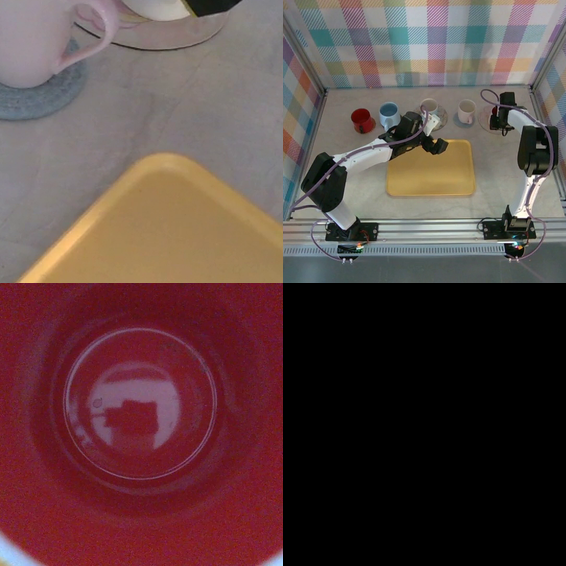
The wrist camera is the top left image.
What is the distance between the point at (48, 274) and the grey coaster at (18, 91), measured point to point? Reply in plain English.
The Euclidean distance from the point at (48, 274) to the grey coaster at (18, 91) measures 144 millimetres.
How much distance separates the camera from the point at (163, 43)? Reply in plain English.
The depth at the point at (163, 43) is 378 millimetres.
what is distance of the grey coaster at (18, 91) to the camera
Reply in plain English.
The grey coaster at (18, 91) has a depth from the camera of 315 millimetres.
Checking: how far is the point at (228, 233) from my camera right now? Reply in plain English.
Seen from the camera, the point at (228, 233) lies at a depth of 277 millimetres.
